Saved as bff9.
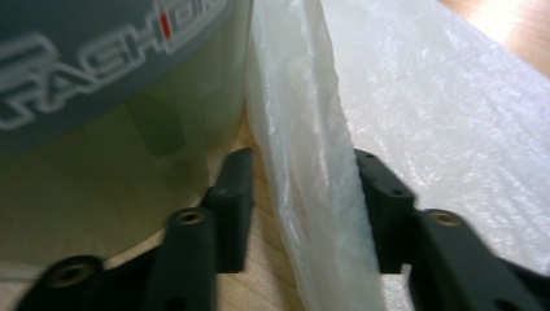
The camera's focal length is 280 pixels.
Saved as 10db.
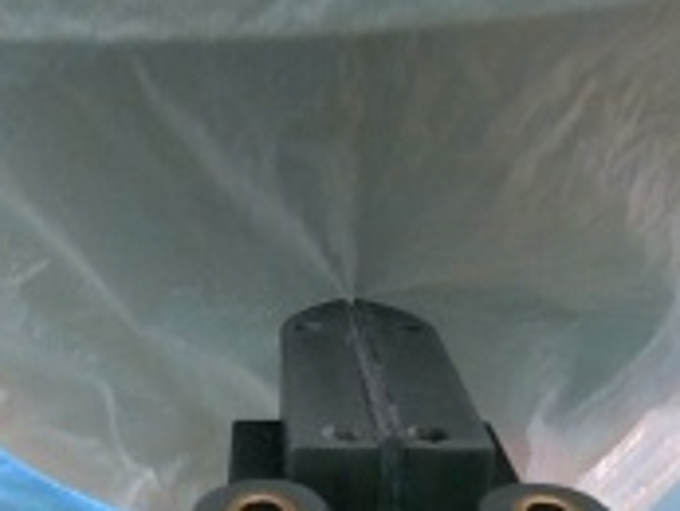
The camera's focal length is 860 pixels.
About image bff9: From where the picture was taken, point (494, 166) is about 13 cm away.
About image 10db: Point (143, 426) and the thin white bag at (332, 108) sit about 6 cm from each other.
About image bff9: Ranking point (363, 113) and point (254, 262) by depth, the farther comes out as point (363, 113).
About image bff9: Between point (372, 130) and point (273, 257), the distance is 8 cm.
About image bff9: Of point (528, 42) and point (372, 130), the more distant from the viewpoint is point (528, 42).
